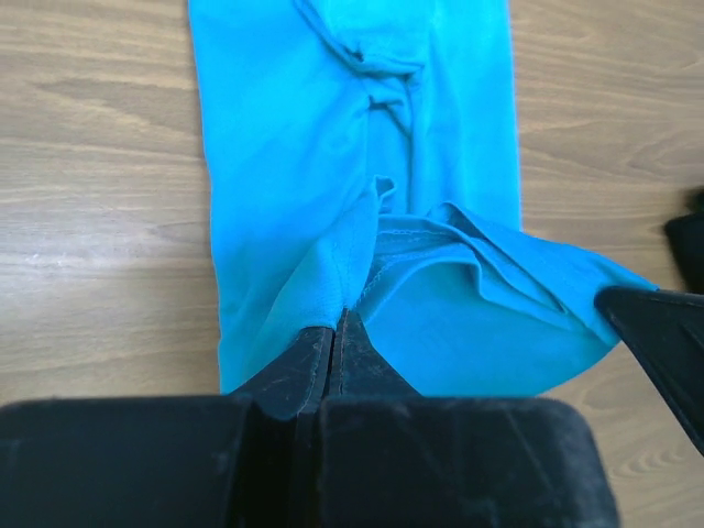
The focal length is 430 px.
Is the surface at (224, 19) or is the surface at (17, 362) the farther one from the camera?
the surface at (224, 19)
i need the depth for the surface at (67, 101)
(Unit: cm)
21.7cm
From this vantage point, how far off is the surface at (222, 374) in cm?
23.9cm
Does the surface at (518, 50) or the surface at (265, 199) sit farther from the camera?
the surface at (518, 50)
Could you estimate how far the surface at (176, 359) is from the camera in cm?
23.7cm
